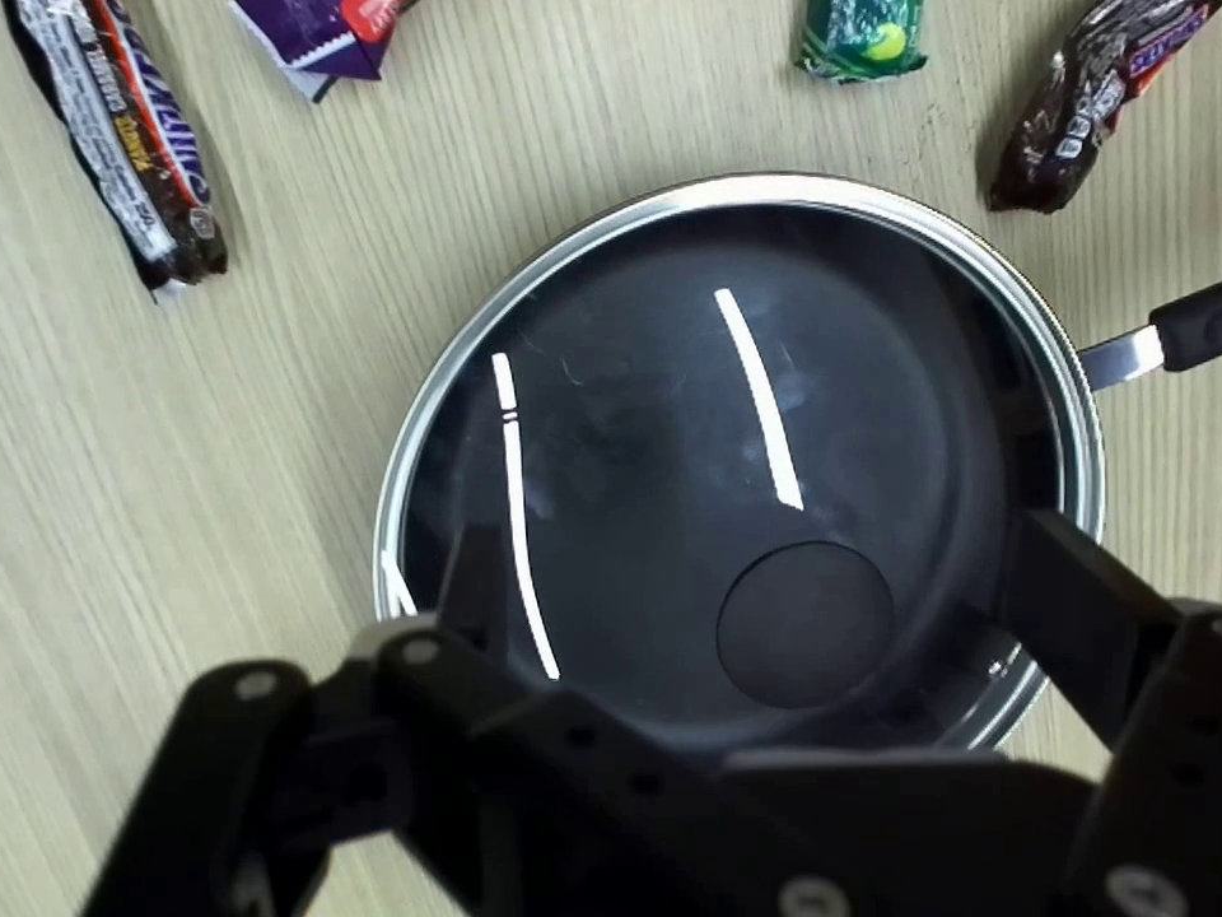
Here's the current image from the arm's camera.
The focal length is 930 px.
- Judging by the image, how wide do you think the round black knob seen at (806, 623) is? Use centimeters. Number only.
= 5.8
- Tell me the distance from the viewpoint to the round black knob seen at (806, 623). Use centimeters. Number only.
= 29.3
